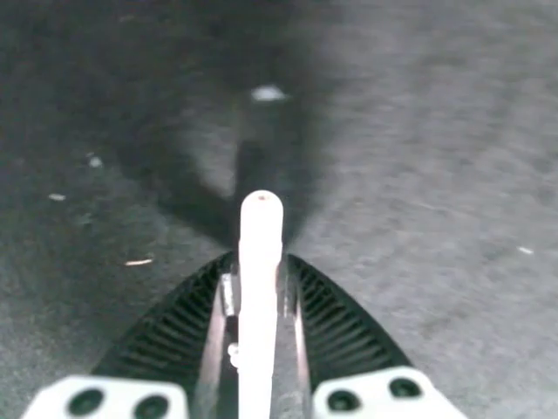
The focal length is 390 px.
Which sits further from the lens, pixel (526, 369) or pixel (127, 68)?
Pixel (526, 369)

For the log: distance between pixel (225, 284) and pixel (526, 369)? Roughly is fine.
Around 13 cm

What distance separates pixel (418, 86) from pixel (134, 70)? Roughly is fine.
Around 8 cm

